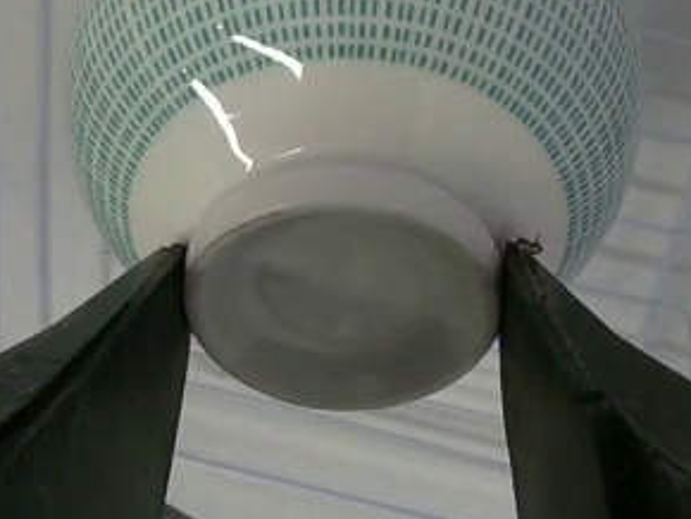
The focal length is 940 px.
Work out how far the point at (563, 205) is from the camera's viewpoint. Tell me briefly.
15 centimeters.
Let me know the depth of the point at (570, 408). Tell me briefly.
Around 9 centimeters.
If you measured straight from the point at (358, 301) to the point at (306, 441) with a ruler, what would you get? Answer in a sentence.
That's roughly 26 centimeters.
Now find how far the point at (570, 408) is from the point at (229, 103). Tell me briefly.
Roughly 7 centimeters in a straight line.
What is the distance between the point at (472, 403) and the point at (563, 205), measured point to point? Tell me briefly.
Roughly 23 centimeters in a straight line.
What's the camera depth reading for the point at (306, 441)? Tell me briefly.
Estimated at 39 centimeters.
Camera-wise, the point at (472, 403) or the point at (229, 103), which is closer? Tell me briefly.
The point at (229, 103).
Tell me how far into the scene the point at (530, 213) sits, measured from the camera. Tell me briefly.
Somewhere near 14 centimeters.
